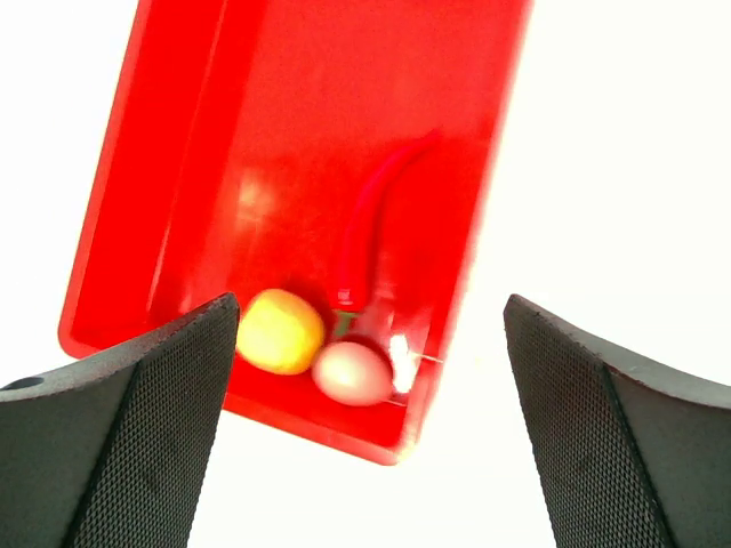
**Measure how far the spot at pixel 540,169 and the spot at pixel 385,329 are from each other.
[1] 105 millimetres [2] 63 millimetres [3] 37 millimetres [4] 176 millimetres**
4

**How far apart are the spot at pixel 45,248 and the spot at pixel 27,355 in real space, point to point?
[1] 108 millimetres [2] 237 millimetres**
1

**How far would I have to move to get from the spot at pixel 601,402 to the spot at pixel 568,312 in a straight line?
[1] 268 millimetres [2] 151 millimetres**
1

**Need depth of the spot at pixel 568,312 from the camera.
[1] 337 millimetres [2] 236 millimetres**
1

**depth of the spot at pixel 45,248
[1] 442 millimetres [2] 958 millimetres [3] 204 millimetres**
1

